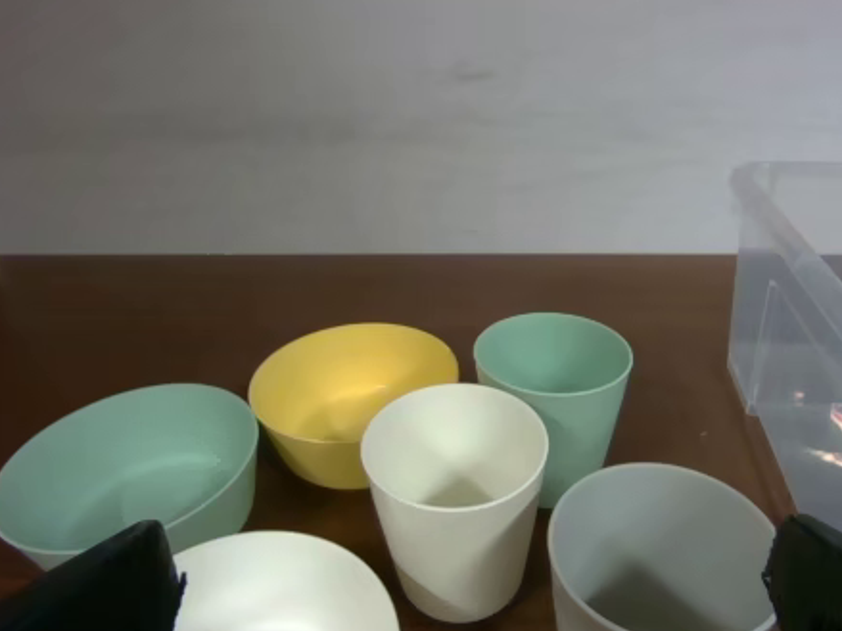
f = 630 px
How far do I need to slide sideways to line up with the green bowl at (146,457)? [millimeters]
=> Left 191 millimeters
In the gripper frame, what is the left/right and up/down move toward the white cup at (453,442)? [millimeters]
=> Left 12 millimeters and down 106 millimeters
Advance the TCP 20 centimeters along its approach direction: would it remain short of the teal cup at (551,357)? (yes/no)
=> Yes
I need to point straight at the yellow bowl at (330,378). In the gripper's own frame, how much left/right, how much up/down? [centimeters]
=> Left 9.8 centimeters and down 13.6 centimeters
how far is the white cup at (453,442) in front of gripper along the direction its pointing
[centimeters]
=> 17.4 centimeters
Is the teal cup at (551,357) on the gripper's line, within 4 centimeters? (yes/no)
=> No
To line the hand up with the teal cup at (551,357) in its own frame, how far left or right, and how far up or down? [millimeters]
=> Right 40 millimeters and down 95 millimeters
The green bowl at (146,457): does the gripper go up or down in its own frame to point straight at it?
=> Down
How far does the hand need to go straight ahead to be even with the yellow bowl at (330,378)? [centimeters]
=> 28.5 centimeters
